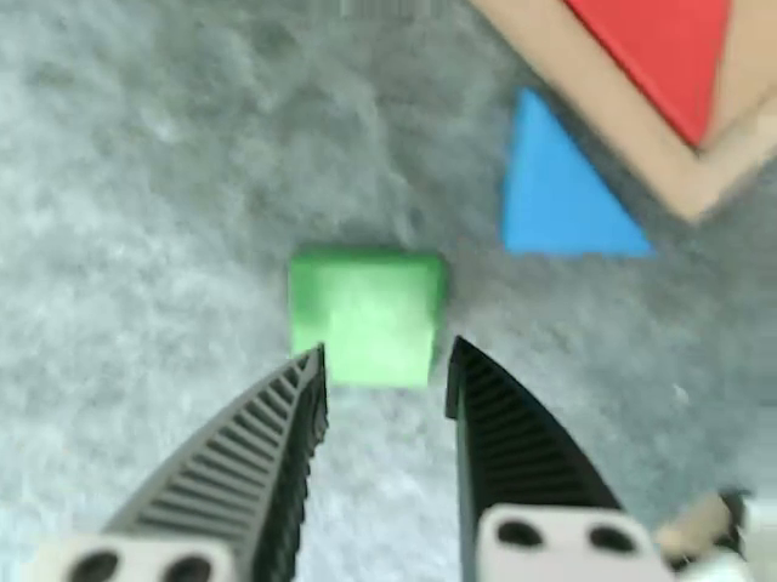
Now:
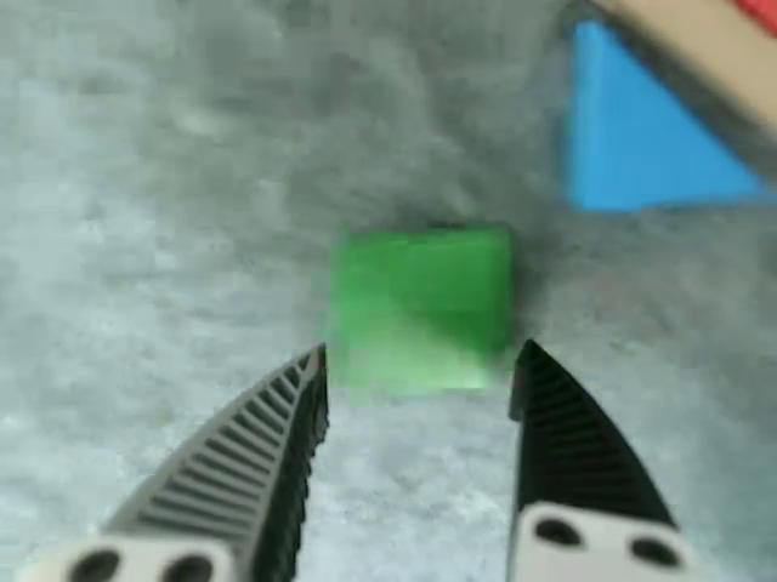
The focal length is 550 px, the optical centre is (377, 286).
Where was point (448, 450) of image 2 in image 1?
[371, 437]
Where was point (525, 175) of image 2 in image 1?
[462, 213]
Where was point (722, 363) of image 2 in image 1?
[604, 378]
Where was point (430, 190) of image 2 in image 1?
[379, 217]
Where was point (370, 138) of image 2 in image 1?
[331, 166]
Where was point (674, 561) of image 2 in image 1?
on the gripper
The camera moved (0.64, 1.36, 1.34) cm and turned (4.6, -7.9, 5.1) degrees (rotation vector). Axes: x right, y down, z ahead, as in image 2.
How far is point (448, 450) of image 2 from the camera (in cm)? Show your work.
In image 1: (371, 437)
Lens distortion: small
Without the rotation = (371, 437) rotated by (-4.6, 7.9, -5.1) degrees = (464, 484)
Disparity in y = 484 − 450 = 34 px
Pixels from centre = 484 − 286 = 198 px
Depth = (focal length × move down − pixels from centre × move ahead) ÷ disparity = (550 × 1.36 − 198 × 1.34) ÷ 34 = (748 − 265.32) ÷ 34 = 482.68 ÷ 34 = 14.2 cm
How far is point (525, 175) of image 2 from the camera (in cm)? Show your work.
In image 1: (462, 213)
Lens distortion: small
Without the rotation = (462, 213) rotated by (-4.6, 7.9, -5.1) degrees = (536, 245)
Disparity in y = 245 − 175 = 70 px
Pixels from centre = 245 − 286 = -41 px
Depth = (focal length × move down − pixels from centre × move ahead) ÷ disparity = (550 × 1.36 − (-41) × 1.34) ÷ 70 = (748 − (-54.94)) ÷ 70 = 802.94 ÷ 70 = 11.5 cm
